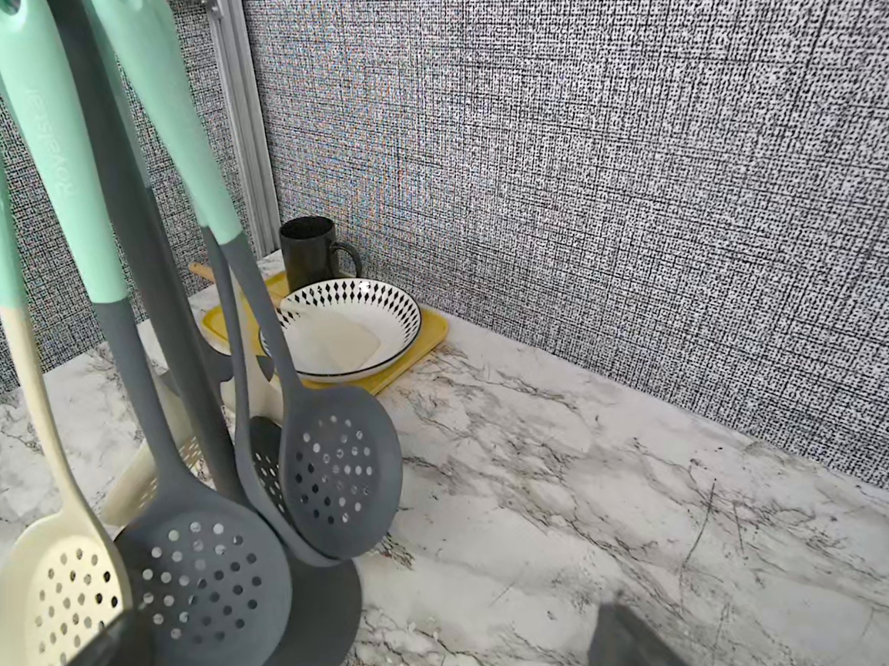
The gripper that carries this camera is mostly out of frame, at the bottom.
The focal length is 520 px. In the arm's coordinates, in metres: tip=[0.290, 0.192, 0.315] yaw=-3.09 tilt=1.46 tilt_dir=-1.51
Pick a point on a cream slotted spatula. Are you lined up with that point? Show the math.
Cream slotted spatula: pixel (62, 583)
Going straight down, the gripper lands: below the image
Error right in the image ≈ -0.175 m
Error up in the image ≈ 0.109 m
Image right, in the arm's axes = (cos(yaw), sin(yaw)) = (cos(-3.09), sin(-3.09)) = (-0.999, -0.052)
Image up, in the arm's axes = (-sin(yaw), cos(yaw)) = (0.052, -0.999)
Move = error right · image right + error up · image up = -0.175 · (-0.999, -0.052) + 0.109 · (0.052, -0.999) = (0.180, -0.100) m
Goal = tip + move = (0.290, 0.192) + (0.180, -0.100) = (0.470, 0.092) m
Distance to move = √(0.180² + (-0.100)²) = 0.206 m
Lined up (within 0.02 m)? 0.206 ≥ 0.02, so no
